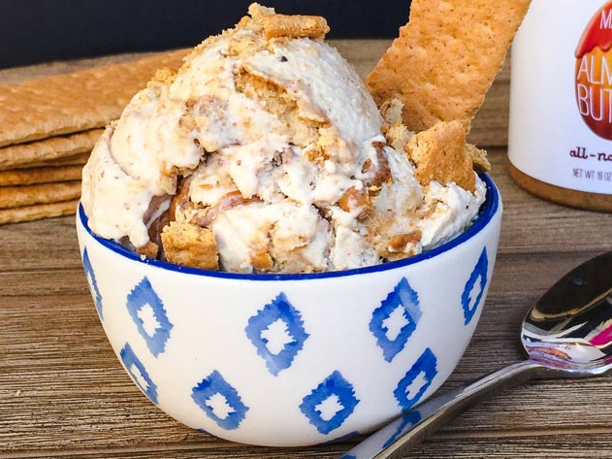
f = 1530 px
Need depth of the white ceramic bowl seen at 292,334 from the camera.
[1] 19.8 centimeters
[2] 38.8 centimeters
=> [2]
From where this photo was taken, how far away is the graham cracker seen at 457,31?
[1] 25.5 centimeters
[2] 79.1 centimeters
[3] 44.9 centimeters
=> [3]
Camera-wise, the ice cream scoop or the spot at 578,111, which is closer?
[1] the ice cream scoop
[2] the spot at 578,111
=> [1]
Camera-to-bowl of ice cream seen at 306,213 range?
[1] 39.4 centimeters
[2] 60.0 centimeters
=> [1]
